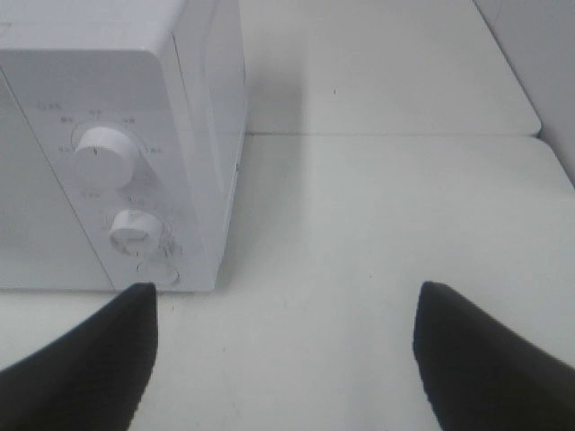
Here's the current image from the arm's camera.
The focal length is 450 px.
Prompt: Which side edge of the image, left or right, would the round button at x=106, y=154 reach first if pushed sideways along the shortest route out?
(a) right (b) left
Response: (b) left

Prompt: For a grab at the centre of this view, which way would the grab be too far relative to the microwave at x=122, y=93, right or left?
(a) right (b) left
Response: (a) right

Prompt: To tow the microwave at x=122, y=93 toward the nearer side edge of the picture, do you pull it left?
(a) yes (b) no
Response: (a) yes

Prompt: Suppose a check flags an error unless the round button at x=106, y=154 sits left of the gripper from the camera's view. Would the check pass?
(a) yes (b) no
Response: (a) yes

